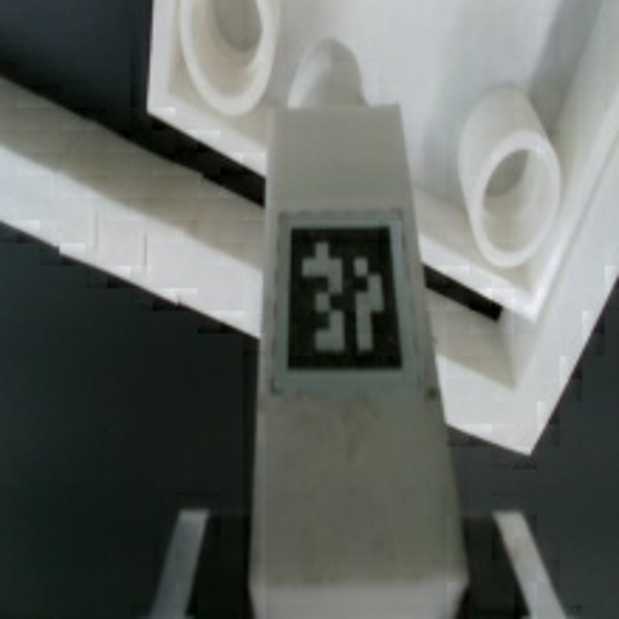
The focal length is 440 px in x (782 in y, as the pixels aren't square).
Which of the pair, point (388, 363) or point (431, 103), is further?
point (431, 103)

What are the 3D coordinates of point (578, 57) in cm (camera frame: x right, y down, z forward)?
(10.8, -5.7, 17.8)

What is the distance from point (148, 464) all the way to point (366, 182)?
22.7 cm

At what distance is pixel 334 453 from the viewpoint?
6.9cm

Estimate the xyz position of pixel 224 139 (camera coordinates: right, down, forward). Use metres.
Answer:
(-0.032, -0.036, 0.170)

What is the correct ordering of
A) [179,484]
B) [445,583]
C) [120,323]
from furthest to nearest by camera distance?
1. [179,484]
2. [120,323]
3. [445,583]

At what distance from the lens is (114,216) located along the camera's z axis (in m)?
0.186

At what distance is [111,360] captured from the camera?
249 millimetres

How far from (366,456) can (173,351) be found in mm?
195

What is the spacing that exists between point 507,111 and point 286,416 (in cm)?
14.2

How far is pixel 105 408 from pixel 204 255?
0.113 metres

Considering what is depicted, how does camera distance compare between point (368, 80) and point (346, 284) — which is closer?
point (346, 284)

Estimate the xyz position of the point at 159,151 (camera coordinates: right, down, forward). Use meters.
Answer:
(-0.068, -0.041, 0.205)

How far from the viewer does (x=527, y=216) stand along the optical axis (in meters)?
0.183

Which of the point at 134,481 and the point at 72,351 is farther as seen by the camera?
the point at 134,481

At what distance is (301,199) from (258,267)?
106mm

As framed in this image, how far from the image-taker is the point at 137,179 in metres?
0.195

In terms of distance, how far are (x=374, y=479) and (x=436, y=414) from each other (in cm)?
1.2

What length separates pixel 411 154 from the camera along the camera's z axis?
0.197 metres

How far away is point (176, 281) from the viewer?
19.4cm

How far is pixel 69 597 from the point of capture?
0.326m

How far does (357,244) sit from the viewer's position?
0.083 m

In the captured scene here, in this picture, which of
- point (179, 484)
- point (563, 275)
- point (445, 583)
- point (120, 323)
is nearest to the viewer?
point (445, 583)
